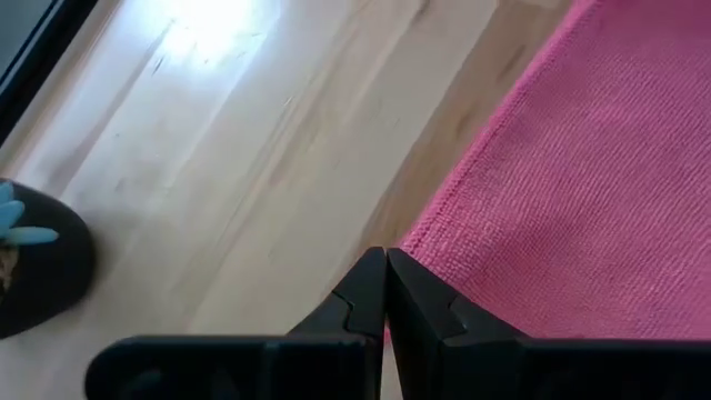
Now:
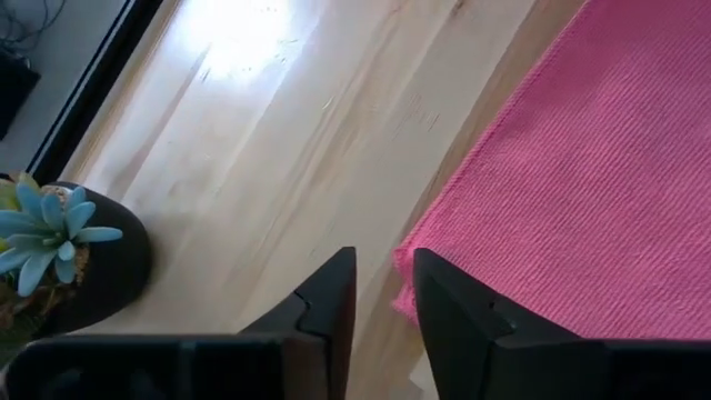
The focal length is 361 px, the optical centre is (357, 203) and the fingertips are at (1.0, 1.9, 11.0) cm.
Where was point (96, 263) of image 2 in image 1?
[26, 267]
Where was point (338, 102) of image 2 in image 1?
[298, 101]
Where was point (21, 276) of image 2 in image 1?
out of view
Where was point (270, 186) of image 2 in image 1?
[226, 184]
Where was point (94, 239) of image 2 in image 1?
[25, 241]
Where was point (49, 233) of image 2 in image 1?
out of view
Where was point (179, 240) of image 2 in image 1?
[125, 240]
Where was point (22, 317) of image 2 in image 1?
out of view
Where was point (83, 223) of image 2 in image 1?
[12, 223]
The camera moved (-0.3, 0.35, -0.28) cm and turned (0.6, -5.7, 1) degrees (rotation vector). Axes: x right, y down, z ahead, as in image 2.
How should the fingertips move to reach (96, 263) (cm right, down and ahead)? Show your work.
In image 1: (26, 267)
Lens distortion: small
Corrected for the turn = (26, 267) rotated by (-0.6, 5.7, -1) degrees = (87, 271)
Parallax in x = 87 - 96 = -9 px, too small to triangulate
Depth by eye ≈ 21.4 cm
Right of the camera ≈ -15.7 cm
Down from the camera ≈ 3.6 cm
From the fingertips = (right, down, depth) - fingertips = (-15.7, 3.6, 21.4) - (1.0, 1.9, 11.0) = (-16.7, 1.7, 10.4) cm
Between the fingers? no
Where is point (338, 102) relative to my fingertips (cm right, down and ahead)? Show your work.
In image 1: (298, 101)
Lens distortion: small
Corrected for the turn = (298, 101) rotated by (-0.6, 5.7, -1) degrees = (333, 107)
Parallax in x = 333 - 338 = -5 px, too small to triangulate
Depth by eye ≈ 24.1 cm
Right of the camera = (x - centre x) * depth / focal length = (338 - 357) * 24.1 / 361 = -1.3 cm
Down from the camera = (y - centre y) * depth / focal length = (102 - 203) * 24.1 / 361 = -6.7 cm
From the fingertips = (right, down, depth) - fingertips = (-1.3, -6.7, 24.1) - (1.0, 1.9, 11.0) = (-2.3, -8.6, 13.1) cm
Between the fingers? no
